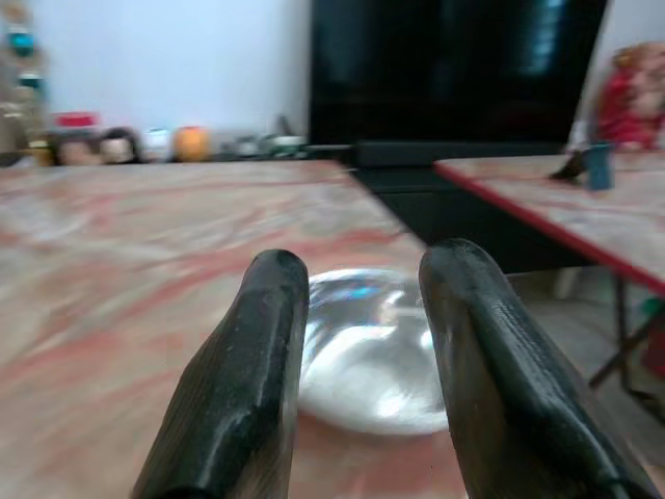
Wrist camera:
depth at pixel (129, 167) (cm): 80.3
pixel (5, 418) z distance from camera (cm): 24.1
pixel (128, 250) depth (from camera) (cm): 43.9
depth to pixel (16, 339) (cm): 30.4
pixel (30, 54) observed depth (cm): 114.9
